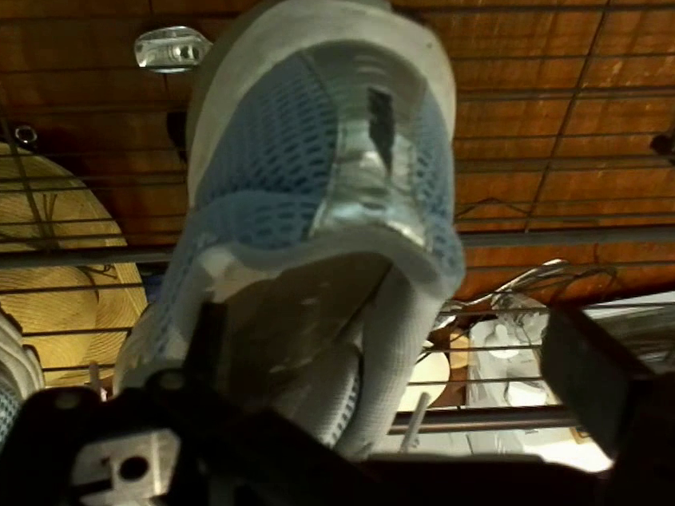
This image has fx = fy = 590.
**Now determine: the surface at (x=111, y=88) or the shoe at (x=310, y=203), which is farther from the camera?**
surface at (x=111, y=88)

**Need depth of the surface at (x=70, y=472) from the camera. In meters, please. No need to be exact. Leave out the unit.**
0.08

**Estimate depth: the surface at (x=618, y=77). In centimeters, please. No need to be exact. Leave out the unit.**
59

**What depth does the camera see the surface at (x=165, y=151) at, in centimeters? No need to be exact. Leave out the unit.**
56

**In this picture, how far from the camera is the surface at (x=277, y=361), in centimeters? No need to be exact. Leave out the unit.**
19

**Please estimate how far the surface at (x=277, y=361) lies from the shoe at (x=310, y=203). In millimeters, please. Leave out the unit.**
76

